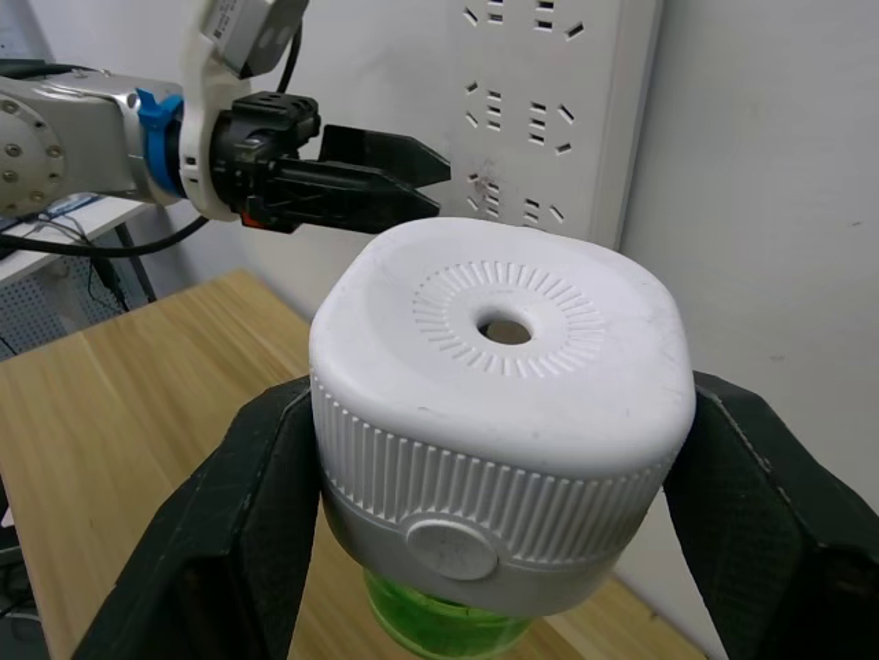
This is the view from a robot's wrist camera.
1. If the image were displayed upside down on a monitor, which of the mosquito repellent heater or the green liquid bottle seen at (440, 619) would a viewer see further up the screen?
The green liquid bottle
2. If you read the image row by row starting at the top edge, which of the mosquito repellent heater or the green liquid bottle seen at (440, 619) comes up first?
The mosquito repellent heater
